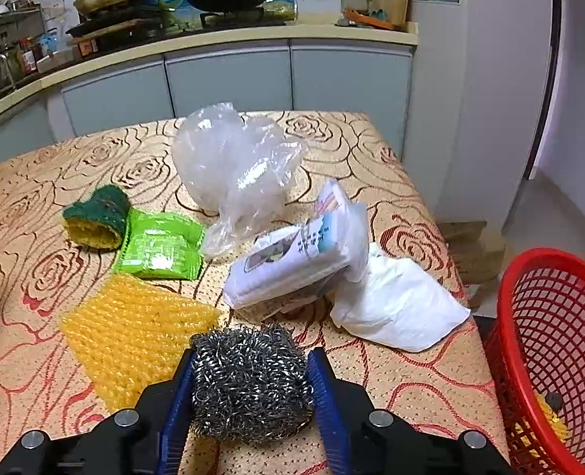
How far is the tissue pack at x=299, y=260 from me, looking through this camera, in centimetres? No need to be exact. Approx. 13 centimetres
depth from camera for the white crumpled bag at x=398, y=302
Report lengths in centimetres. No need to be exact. Approx. 15 centimetres
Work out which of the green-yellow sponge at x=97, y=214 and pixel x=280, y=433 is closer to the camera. Pixel x=280, y=433
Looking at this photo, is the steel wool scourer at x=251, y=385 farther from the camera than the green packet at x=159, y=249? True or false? False
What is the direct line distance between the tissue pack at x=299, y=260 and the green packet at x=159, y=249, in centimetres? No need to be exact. Approx. 10 centimetres
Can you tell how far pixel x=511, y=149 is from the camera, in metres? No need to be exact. Approx. 0.77 metres
